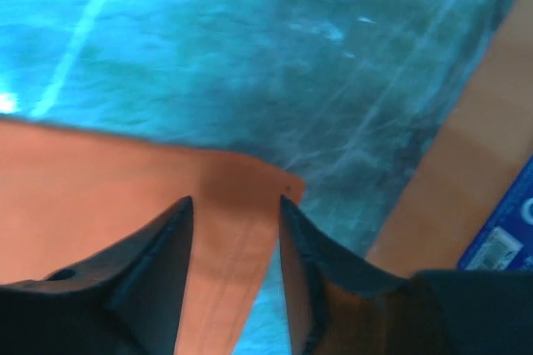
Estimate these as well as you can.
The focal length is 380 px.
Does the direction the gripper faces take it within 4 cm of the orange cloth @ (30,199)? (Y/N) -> N.
